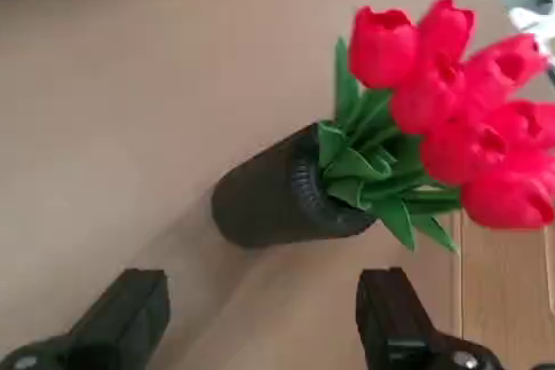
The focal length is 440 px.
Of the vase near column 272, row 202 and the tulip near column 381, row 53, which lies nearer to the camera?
the tulip
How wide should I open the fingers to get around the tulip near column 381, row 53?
3.3 centimeters
